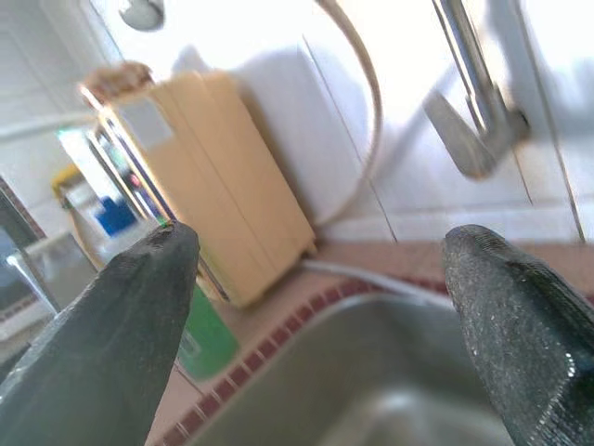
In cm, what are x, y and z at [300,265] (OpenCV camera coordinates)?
(0.3, 6.4, 50.0)

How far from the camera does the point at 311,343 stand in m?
0.407

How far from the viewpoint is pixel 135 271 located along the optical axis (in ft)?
0.234

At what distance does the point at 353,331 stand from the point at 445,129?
0.244 meters

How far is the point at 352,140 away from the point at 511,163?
0.165m

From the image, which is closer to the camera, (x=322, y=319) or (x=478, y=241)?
(x=478, y=241)

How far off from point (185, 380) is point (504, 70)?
0.405 metres

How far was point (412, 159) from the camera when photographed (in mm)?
370

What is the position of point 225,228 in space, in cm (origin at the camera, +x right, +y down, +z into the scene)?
(-8.4, 1.3, 43.6)

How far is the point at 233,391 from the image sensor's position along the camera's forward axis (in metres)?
0.364

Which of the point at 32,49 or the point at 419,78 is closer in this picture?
the point at 419,78

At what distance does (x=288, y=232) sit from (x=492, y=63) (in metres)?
0.301

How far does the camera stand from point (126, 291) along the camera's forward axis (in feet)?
0.221

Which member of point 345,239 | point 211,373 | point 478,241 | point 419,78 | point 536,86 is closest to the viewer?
point 478,241

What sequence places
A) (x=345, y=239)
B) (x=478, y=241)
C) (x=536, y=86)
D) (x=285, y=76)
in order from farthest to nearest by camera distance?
(x=345, y=239) → (x=285, y=76) → (x=536, y=86) → (x=478, y=241)

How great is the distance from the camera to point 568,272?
281 millimetres

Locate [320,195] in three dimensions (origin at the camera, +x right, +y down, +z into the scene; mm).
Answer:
(31, -29, 502)

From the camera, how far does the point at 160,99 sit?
1.327 feet

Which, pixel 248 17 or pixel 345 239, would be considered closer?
pixel 248 17

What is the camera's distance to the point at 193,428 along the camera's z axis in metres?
0.339

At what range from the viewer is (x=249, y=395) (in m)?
0.371

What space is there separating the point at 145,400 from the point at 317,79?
38.7 centimetres

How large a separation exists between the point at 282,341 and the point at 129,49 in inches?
23.46
